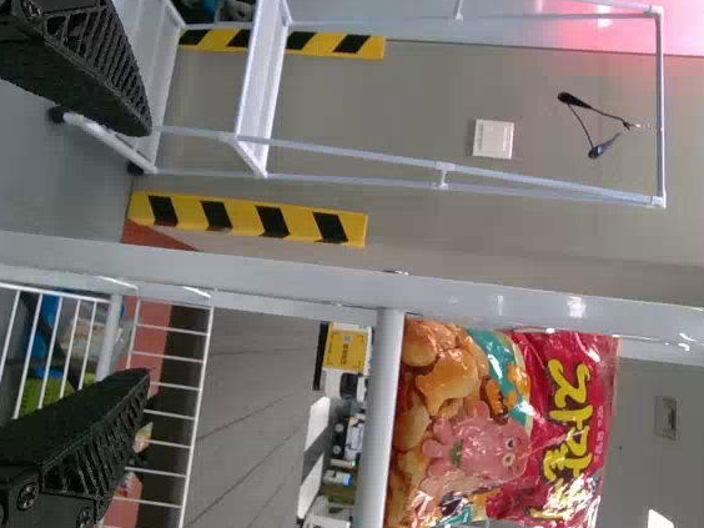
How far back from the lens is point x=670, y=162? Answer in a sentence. Point x=670, y=162 sits about 151 cm away.
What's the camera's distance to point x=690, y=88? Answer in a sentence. It's 154 cm away.
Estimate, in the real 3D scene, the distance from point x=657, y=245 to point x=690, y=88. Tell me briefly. Approximately 53 cm.
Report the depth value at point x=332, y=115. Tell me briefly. 167 cm or so.
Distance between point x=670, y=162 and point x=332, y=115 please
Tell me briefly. 108 cm
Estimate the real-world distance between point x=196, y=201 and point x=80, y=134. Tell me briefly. Straight line: 39 cm.
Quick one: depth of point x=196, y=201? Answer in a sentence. It's about 160 cm away.
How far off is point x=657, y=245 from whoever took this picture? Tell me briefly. 146 cm, roughly.
